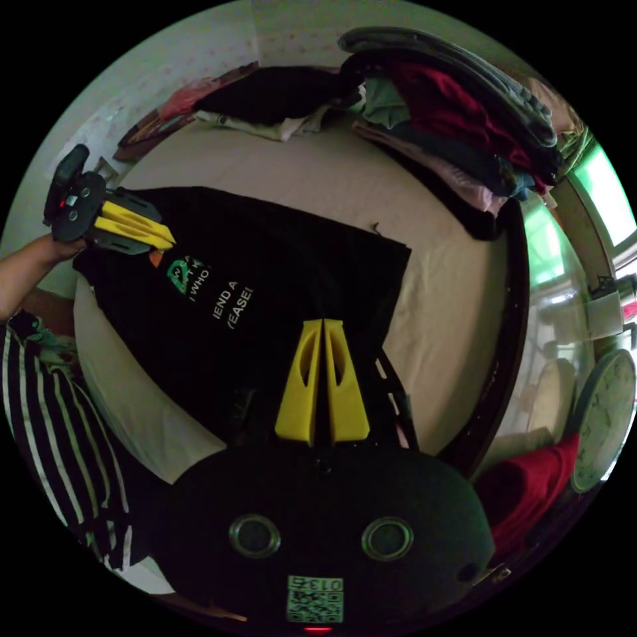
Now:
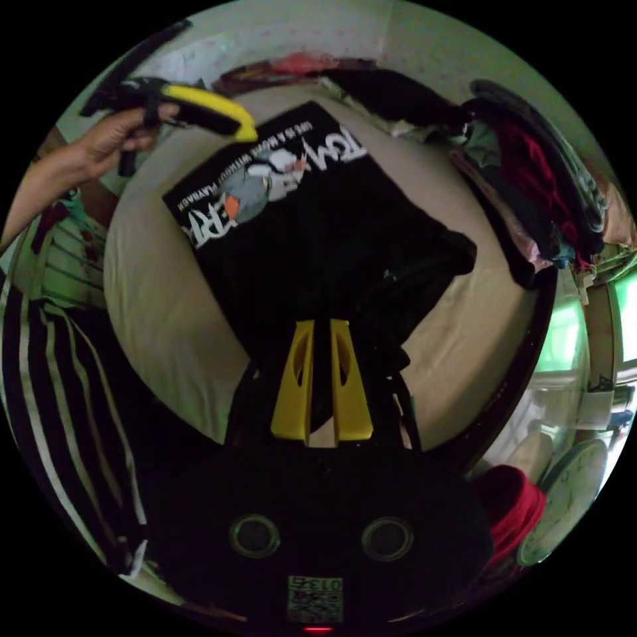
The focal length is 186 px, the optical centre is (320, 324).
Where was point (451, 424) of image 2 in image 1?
[449, 427]
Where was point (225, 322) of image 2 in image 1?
[206, 427]
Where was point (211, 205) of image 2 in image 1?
moved
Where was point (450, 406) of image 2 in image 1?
[441, 414]
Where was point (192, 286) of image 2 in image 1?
[166, 403]
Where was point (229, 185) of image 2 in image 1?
moved
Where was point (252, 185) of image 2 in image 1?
moved
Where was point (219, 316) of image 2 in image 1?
[199, 423]
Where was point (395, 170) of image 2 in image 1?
[297, 183]
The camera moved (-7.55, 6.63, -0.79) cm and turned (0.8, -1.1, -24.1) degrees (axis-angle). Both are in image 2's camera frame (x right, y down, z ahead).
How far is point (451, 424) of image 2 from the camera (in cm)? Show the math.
Same point in image 1: (449, 427)
Lens distortion: too large to triangulate
Depth ≈ 20.0 cm
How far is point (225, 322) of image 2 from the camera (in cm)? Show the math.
Same point in image 1: (206, 427)
Lens distortion: too large to triangulate
Depth ≈ 20.2 cm
